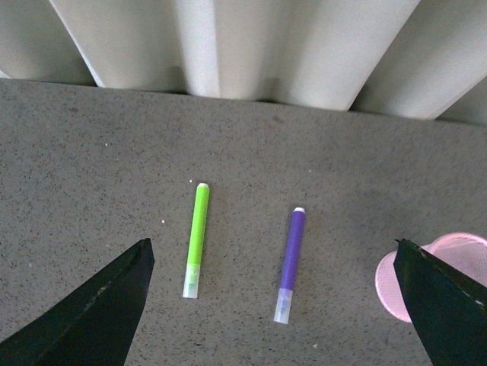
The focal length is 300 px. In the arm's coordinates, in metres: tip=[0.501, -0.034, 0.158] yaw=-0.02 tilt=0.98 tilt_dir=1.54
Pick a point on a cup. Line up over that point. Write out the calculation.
Cup: pixel (462, 249)
Spot straight below the gripper: (241, 308)
Error right in the image ≈ 0.192 m
Error up in the image ≈ 0.045 m
Image right, in the arm's axes = (cos(yaw), sin(yaw)) = (cos(-0.02), sin(-0.02)) = (1.000, -0.020)
Image up, in the arm's axes = (-sin(yaw), cos(yaw)) = (0.020, 1.000)
Move = error right × image right + error up × image up = 0.192 × (1.000, -0.020) + 0.045 × (0.020, 1.000) = (0.193, 0.041) m
Target = tip + move = (0.501, -0.034) + (0.193, 0.041) = (0.694, 0.007) m
Distance to move = √(0.193² + 0.041²) = 0.197 m
Lined up before the move (within 0.02 m)? 0.197 ≥ 0.02, so no
